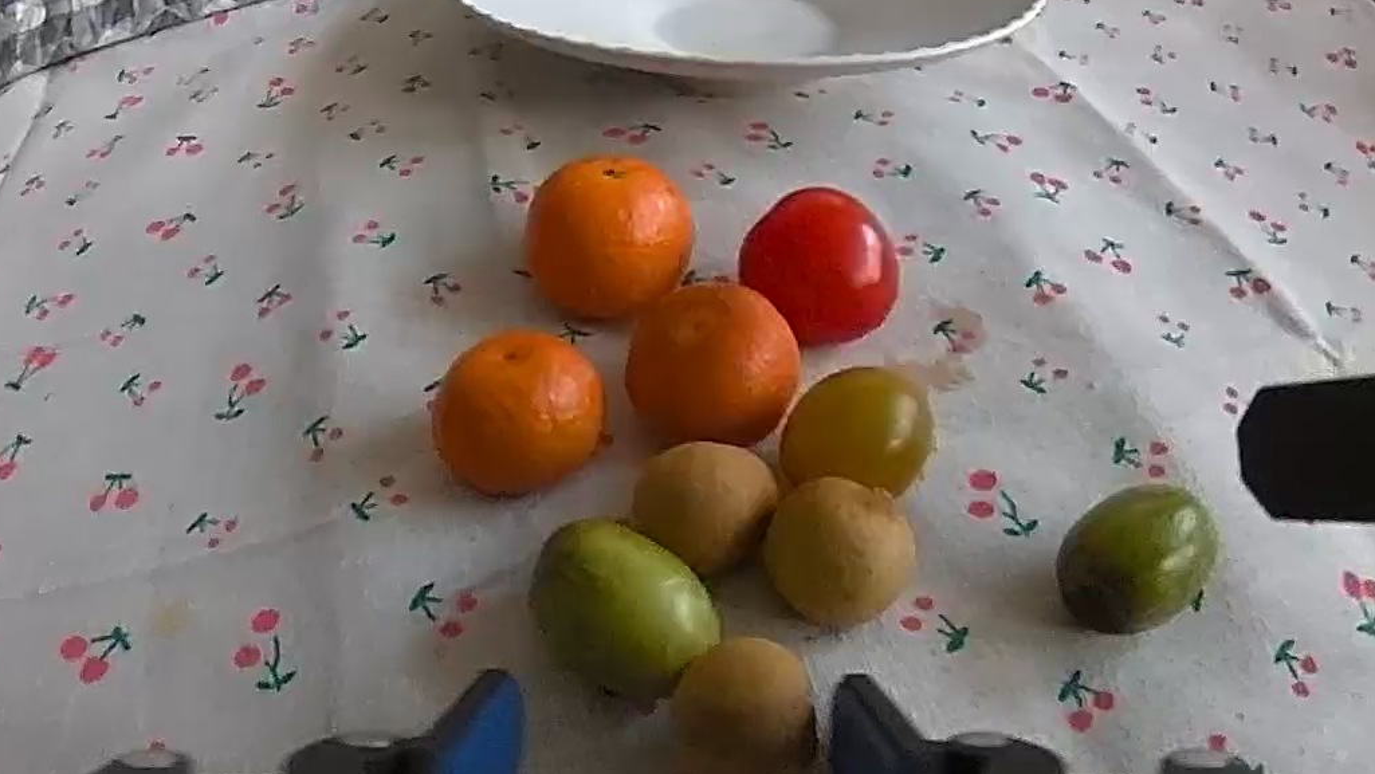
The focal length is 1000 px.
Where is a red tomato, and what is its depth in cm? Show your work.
Pixel: (816, 266)
Edge pixels: (769, 210), (882, 325)
Span in the image = √((882 - 769)² + (325 - 210)²) = 161 px
Physical span ≈ 3.8 cm
Depth = focal length × physical span / span in the image = 1000 × 3.8 / 161 = 23.6 cm
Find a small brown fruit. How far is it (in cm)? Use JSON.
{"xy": [742, 719], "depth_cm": 15.6}
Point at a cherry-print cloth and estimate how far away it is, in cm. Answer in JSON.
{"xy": [22, 391], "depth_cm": 23.9}
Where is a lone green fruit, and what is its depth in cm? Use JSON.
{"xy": [1138, 558], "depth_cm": 17.1}
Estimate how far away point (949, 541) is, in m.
0.201
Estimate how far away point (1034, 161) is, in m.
0.299
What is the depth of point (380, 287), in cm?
25.6
